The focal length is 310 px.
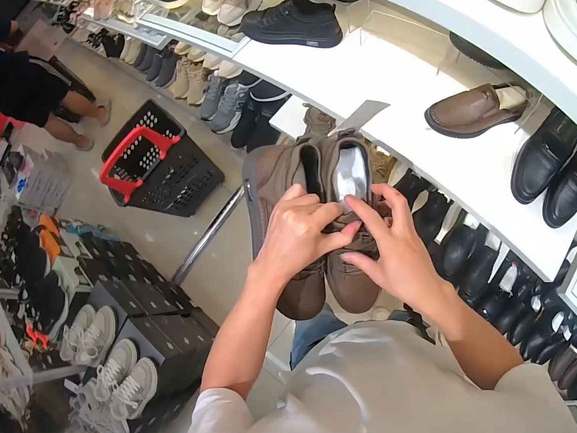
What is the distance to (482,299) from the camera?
35.14 inches

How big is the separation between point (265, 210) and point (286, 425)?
0.928ft

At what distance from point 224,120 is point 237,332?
1096mm

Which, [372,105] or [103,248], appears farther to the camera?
[103,248]

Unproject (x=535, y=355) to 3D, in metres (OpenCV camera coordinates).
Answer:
(0.954, 0.512, 0.823)

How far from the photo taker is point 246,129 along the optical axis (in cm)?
122.9

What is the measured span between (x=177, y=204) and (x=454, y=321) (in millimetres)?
1296

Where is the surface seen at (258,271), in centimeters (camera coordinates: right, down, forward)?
(-3.8, 6.8, 37.9)

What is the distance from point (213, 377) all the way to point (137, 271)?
115.7 centimetres

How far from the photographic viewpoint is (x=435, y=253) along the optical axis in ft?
2.85

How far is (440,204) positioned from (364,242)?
621 millimetres

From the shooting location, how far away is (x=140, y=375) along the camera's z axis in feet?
2.72

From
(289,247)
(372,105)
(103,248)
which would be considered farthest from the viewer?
(103,248)

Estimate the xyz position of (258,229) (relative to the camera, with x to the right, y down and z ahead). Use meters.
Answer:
(-0.044, 0.019, 0.450)

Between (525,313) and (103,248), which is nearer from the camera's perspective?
(525,313)

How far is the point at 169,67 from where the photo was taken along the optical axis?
1399mm

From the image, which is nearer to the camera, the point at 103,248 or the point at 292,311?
the point at 292,311

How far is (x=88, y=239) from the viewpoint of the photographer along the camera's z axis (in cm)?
128.3

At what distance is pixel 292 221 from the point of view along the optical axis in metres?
0.35

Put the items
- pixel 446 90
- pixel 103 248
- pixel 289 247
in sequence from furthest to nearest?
pixel 103 248 > pixel 446 90 > pixel 289 247

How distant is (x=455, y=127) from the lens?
55.7 cm

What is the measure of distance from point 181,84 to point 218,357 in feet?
4.49

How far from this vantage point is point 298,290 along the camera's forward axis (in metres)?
0.45
